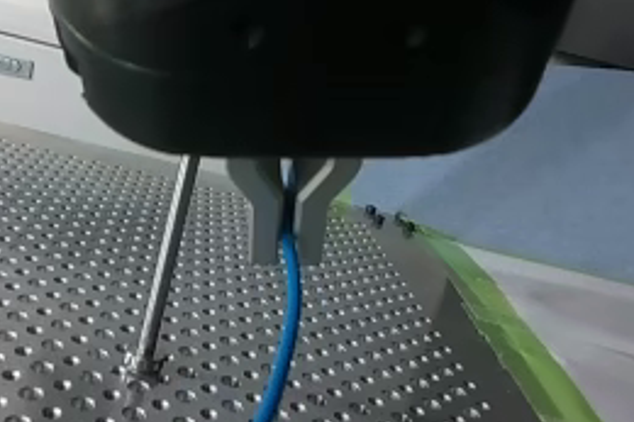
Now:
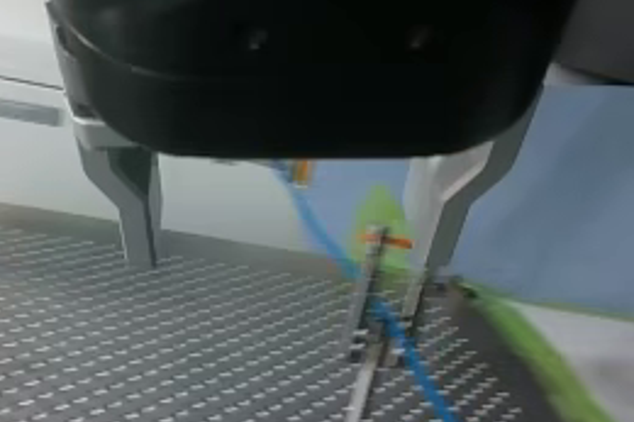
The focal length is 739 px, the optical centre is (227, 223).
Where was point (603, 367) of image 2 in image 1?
[540, 296]
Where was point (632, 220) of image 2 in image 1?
[609, 192]
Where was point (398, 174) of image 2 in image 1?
hidden
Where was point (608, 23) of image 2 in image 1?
[599, 6]
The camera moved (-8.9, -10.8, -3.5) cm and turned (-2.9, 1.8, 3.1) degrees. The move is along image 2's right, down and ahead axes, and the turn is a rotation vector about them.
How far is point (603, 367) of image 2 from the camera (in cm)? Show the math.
Match in image 1: (540, 296)
Lens distortion: small
With the camera's turn undone = (540, 296) rotated by (2.9, -1.8, -3.1) degrees = (514, 242)
Disparity in y = 242 − 367 = -125 px
Pixels from centre = 242 − 223 = 19 px
Depth = (focal length × move down − pixels from centre × move ahead) ÷ disparity = (739 × (-10.8) − 19 × (-3.5)) ÷ (-125) = (-7981.2 − (-66.5)) ÷ (-125) = -7914.7 ÷ (-125) = 63.3 cm
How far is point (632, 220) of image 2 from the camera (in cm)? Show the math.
Match in image 1: (609, 192)
Lens distortion: small
With the camera's turn undone = (609, 192) rotated by (2.9, -1.8, -3.1) degrees = (578, 135)
Disparity in y = 135 − 220 = -85 px
Pixels from centre = 135 − 223 = -88 px
Depth = (focal length × move down − pixels from centre × move ahead) ÷ disparity = (739 × (-10.8) − (-88) × (-3.5)) ÷ (-85) = (-7981.2 − 308) ÷ (-85) = -8289.2 ÷ (-85) = 97.5 cm
